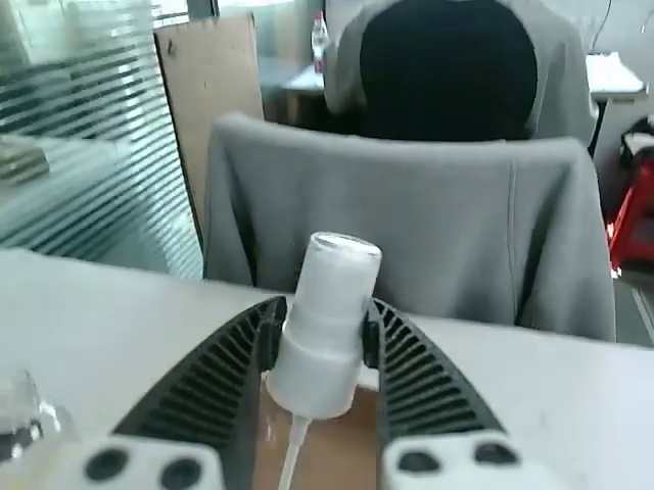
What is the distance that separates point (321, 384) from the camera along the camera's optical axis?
130 mm

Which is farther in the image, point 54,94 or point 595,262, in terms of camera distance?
point 54,94

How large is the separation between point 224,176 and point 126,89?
554 millimetres

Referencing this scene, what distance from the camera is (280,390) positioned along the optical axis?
0.134 m

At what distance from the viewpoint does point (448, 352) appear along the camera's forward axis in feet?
1.768

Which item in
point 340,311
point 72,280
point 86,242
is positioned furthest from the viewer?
point 86,242

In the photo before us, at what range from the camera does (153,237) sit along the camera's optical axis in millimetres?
1174

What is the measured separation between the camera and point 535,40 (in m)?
0.809

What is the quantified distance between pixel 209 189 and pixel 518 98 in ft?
1.860

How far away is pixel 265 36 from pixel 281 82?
15.2 cm

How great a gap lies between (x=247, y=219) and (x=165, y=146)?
608 millimetres

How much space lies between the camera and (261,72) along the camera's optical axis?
4.831 ft

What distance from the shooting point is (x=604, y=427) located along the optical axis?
45.1cm

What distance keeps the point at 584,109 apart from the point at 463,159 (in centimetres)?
50.7

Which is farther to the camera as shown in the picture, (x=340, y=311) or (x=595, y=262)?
(x=595, y=262)

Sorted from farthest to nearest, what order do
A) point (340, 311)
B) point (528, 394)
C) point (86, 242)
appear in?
point (86, 242)
point (528, 394)
point (340, 311)

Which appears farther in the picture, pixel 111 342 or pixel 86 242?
pixel 86 242

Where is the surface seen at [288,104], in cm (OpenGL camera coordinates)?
(-17.0, 49.0, -160.4)

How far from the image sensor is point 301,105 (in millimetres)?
1612

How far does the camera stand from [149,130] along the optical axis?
3.664ft

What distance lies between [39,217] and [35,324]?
358 mm

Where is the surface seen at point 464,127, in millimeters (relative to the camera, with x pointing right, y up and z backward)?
(241, 225, -876)

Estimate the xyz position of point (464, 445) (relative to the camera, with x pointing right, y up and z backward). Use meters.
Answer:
(0.021, -0.033, -0.075)
